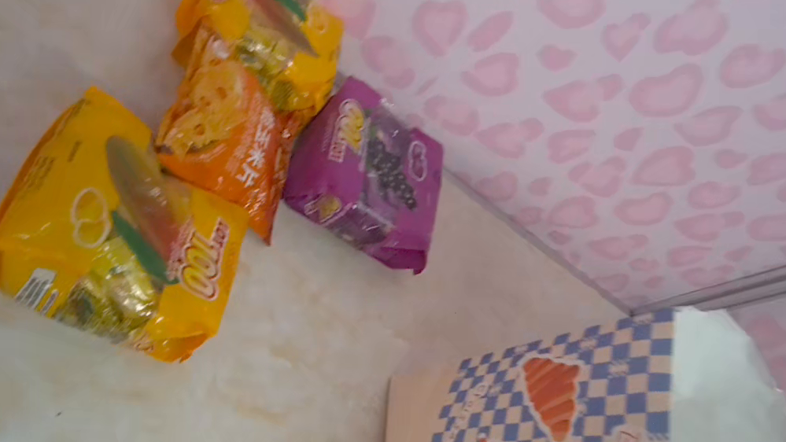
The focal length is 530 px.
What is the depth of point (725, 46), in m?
0.540
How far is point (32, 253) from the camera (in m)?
0.298
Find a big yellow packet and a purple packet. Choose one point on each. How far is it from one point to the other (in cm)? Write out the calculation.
Big yellow packet: at (112, 247), depth ≈ 32.5 cm
Purple packet: at (364, 165), depth ≈ 50.3 cm
Gap across the image ≈ 17.6 cm
Depth gap = 50.3 - 32.5 = 17.8 cm
Total distance = √(gap across the image² + depth gap²) = √(17.6² + 17.8²) = 25.0 cm
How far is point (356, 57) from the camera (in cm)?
61.5
